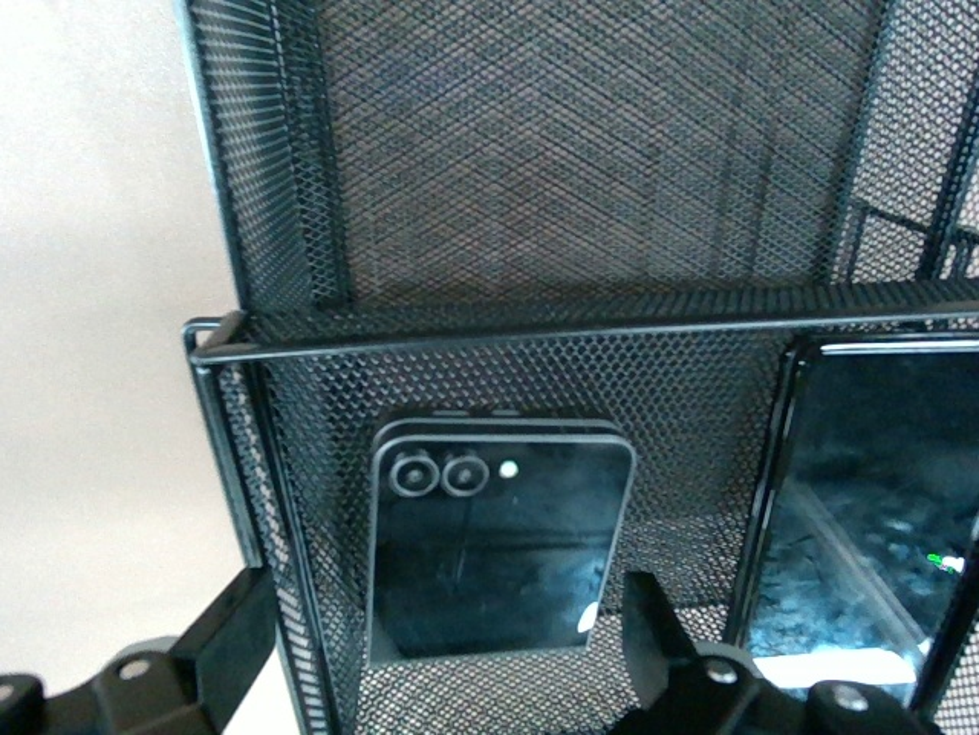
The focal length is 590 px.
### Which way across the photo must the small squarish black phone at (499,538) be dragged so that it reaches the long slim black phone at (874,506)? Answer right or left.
Right.

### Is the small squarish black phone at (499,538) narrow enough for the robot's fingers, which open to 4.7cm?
No.

